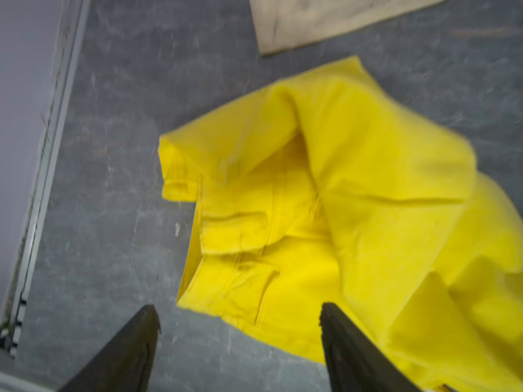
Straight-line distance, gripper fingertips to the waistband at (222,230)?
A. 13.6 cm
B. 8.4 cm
B
